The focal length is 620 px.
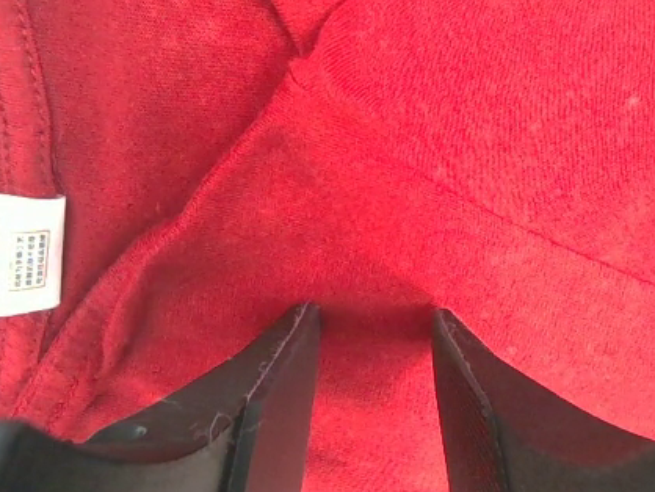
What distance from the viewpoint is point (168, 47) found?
4.91 inches

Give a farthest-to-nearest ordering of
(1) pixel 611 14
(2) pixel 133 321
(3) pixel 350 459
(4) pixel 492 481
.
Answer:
1. (3) pixel 350 459
2. (2) pixel 133 321
3. (1) pixel 611 14
4. (4) pixel 492 481

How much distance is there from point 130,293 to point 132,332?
0.013 metres

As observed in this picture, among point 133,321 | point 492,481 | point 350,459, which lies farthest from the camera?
point 350,459

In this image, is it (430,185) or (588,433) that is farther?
(430,185)

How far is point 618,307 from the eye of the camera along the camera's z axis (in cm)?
15.7

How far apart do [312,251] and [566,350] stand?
7.6cm

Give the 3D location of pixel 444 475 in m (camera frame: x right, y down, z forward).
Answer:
(0.034, 0.066, 0.174)

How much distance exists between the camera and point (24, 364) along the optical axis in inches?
5.91

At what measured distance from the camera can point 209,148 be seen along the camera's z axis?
0.433ft

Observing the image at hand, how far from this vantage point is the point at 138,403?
6.17 inches

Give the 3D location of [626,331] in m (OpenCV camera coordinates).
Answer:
(0.081, 0.023, 0.160)

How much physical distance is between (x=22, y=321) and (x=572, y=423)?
12.2 centimetres

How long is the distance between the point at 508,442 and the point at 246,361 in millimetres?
51

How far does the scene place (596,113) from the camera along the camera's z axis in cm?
13.3

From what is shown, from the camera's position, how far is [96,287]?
14.2 cm

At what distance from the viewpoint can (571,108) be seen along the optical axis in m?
0.132

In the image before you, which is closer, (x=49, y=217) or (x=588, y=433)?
(x=588, y=433)

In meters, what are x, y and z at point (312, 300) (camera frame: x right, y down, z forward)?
(-0.003, 0.013, 0.147)

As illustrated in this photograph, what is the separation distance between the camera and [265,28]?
0.123 m

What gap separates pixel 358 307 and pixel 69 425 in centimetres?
7.7
